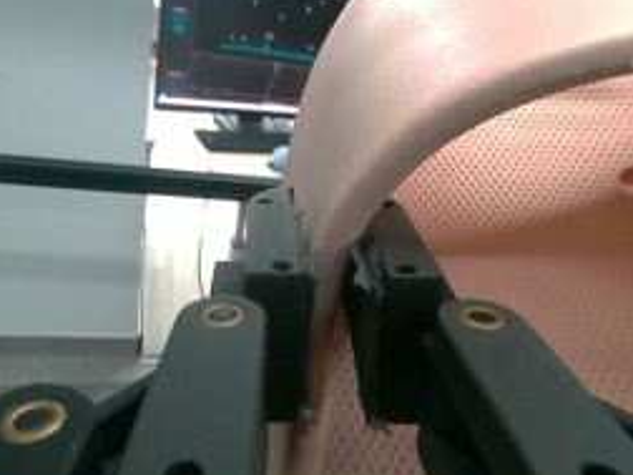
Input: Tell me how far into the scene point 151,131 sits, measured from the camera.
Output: 1.45 metres
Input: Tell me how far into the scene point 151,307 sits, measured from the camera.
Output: 1.92 metres
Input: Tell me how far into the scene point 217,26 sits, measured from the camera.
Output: 1.39 metres
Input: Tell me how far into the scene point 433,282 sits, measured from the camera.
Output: 0.08 metres
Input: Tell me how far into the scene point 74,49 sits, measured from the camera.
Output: 1.31 metres
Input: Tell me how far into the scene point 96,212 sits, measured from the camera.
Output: 1.48 metres
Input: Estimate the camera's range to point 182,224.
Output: 2.05 metres
